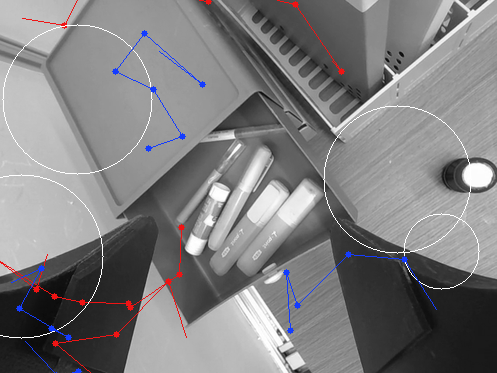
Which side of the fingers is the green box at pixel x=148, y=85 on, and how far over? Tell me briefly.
Looks like 8.7 centimeters to the left.

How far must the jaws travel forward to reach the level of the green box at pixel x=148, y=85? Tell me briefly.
16.8 centimeters more.

